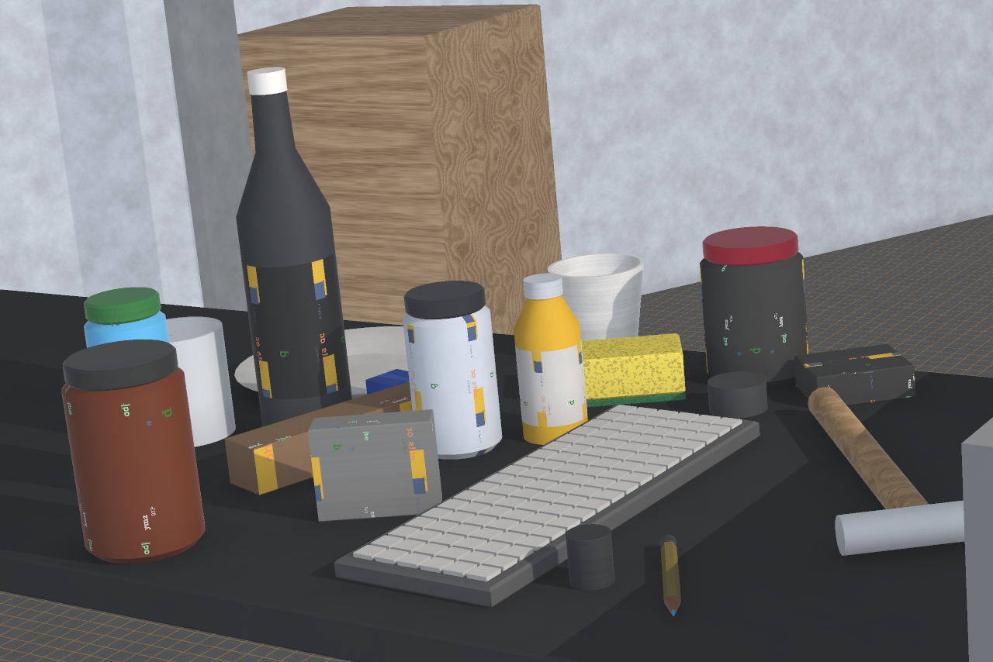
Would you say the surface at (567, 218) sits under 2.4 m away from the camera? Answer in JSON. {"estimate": false}
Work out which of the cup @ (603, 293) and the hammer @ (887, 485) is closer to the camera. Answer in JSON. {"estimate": "hammer"}
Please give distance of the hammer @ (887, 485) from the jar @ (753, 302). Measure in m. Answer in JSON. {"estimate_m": 0.32}
